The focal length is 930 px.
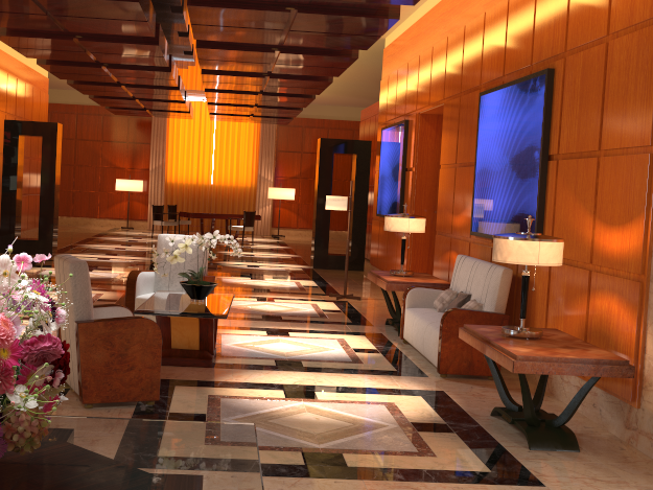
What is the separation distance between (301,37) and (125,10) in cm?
216

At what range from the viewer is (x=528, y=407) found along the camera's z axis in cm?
580

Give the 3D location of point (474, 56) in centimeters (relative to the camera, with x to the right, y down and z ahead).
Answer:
(158, -201, 999)

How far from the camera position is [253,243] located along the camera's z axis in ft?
77.9

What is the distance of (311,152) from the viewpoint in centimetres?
2913

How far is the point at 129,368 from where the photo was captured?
602cm

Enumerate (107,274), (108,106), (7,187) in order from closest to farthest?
(107,274) → (7,187) → (108,106)

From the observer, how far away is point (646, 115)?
5898 millimetres

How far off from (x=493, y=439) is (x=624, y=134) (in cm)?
217

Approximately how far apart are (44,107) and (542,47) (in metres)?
16.0

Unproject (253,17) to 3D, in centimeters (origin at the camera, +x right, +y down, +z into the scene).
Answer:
(-77, -240, 970)

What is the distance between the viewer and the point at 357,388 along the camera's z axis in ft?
23.5

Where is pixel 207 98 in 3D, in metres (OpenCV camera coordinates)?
(-2.49, -3.05, 19.18)

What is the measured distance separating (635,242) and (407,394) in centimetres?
207

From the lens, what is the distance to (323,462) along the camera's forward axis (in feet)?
16.9

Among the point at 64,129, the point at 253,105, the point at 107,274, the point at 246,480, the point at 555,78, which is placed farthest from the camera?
the point at 64,129

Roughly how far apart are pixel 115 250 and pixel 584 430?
1456 cm

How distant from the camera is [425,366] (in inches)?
326

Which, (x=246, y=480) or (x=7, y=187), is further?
(x=7, y=187)

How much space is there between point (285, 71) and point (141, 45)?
107 inches

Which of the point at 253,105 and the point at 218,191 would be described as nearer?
the point at 253,105

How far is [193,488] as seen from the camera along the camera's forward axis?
229 cm

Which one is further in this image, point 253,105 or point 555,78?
point 253,105
